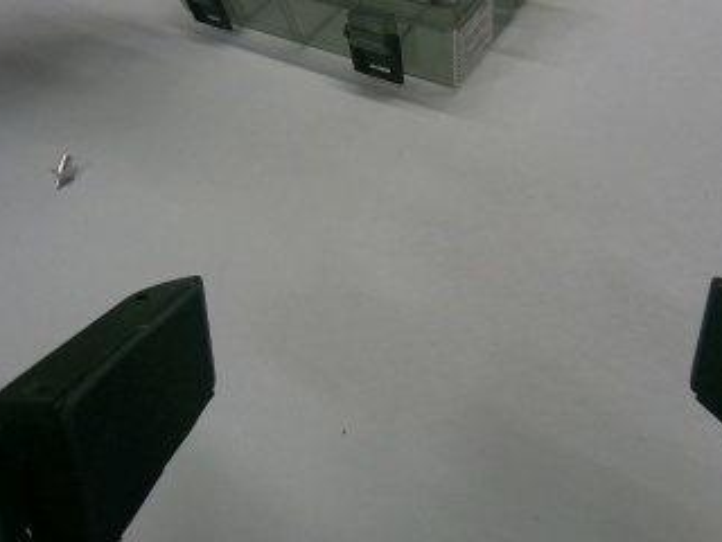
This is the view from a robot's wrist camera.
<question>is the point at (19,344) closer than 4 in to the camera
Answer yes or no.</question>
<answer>No.</answer>
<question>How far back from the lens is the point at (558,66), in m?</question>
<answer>I'd estimate 0.22 m.</answer>
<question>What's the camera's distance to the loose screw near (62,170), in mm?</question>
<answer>It's roughly 255 mm from the lens.</answer>
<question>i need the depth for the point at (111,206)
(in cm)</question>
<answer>Somewhere near 24 cm.</answer>
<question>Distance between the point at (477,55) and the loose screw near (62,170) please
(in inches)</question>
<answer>That's roughly 8 in.</answer>
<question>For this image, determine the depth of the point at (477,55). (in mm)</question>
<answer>224 mm from the camera.</answer>
